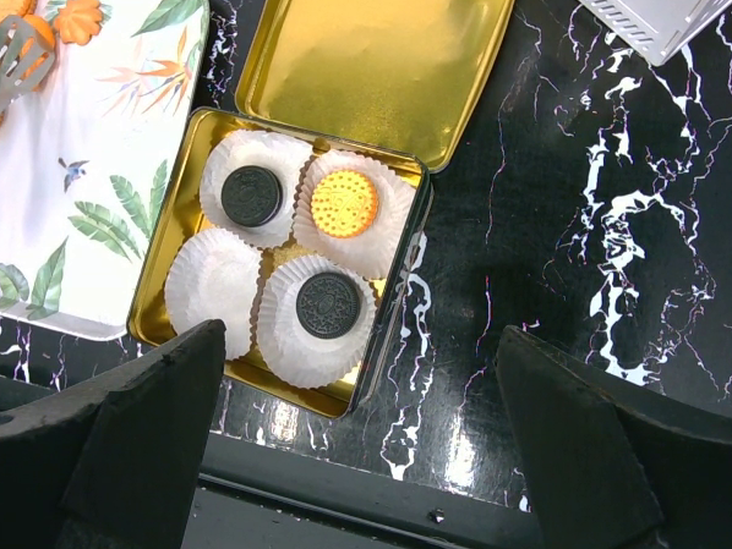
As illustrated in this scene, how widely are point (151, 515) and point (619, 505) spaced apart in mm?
90

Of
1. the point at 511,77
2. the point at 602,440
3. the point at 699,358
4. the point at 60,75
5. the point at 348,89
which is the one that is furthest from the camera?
the point at 60,75

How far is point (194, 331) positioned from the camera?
0.13 meters

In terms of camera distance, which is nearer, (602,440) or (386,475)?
(602,440)

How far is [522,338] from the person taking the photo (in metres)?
0.13

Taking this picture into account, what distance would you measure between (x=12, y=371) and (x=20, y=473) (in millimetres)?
444

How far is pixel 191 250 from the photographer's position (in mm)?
355

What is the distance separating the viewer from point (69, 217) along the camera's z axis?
400mm

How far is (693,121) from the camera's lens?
30.0 centimetres

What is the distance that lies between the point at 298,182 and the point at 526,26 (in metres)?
0.19

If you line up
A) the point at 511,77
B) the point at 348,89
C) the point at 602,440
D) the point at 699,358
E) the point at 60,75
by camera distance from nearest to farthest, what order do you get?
the point at 602,440, the point at 699,358, the point at 511,77, the point at 348,89, the point at 60,75

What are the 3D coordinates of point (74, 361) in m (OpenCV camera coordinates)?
(-0.247, 0.073, 0.399)

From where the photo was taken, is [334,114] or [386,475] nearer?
[386,475]

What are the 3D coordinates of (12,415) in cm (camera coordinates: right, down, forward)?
(-5.9, 2.3, 7.8)

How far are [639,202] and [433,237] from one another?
0.13 m

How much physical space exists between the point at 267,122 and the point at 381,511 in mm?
287

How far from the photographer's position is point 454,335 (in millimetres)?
327

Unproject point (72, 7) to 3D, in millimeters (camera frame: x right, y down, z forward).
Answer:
(-252, -229, 403)

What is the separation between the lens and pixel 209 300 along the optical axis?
0.35 meters

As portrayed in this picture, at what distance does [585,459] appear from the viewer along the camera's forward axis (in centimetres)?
9.0

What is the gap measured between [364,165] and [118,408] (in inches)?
10.58

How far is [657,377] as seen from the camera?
29.7cm

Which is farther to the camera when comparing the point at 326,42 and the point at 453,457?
the point at 326,42
